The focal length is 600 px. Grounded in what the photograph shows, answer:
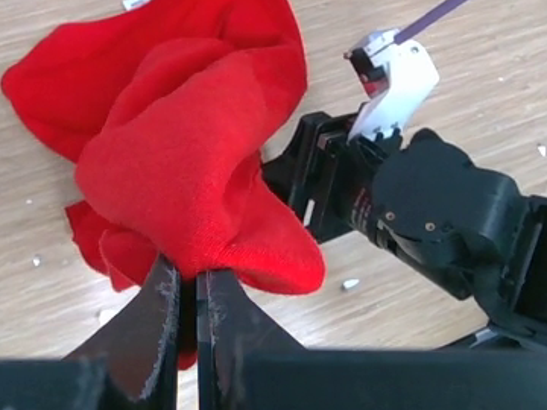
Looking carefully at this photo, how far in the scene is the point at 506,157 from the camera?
2.216 ft

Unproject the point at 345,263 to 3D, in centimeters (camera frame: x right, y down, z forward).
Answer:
(7.0, 5.7, 60.3)

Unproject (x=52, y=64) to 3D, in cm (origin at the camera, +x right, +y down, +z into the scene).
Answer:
(-19.9, -12.7, 51.5)

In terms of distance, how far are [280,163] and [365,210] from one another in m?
0.082

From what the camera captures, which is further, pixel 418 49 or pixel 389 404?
pixel 418 49

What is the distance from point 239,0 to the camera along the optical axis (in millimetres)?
576

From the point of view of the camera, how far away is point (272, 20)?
0.581 m

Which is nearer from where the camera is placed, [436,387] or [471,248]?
[436,387]

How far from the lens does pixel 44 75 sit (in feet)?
1.677

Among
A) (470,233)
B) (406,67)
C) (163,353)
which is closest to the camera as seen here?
(163,353)

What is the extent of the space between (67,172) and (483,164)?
17.10 inches

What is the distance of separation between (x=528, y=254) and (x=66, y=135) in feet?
1.231

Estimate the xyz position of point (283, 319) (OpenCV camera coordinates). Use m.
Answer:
(0.008, 0.109, 0.578)

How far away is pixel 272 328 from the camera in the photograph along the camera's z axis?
3.60 inches

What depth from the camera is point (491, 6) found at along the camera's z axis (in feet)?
2.253

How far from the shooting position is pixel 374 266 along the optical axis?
0.613m

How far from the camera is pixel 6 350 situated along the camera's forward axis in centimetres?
49.4

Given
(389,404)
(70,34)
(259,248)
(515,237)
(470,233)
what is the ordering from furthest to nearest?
(70,34)
(515,237)
(470,233)
(259,248)
(389,404)

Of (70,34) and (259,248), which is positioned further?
(70,34)

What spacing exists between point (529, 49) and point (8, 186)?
22.78 inches

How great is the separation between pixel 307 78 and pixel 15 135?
28.8 centimetres

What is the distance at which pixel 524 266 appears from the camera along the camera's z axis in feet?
1.122

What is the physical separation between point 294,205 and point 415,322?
24.8 cm
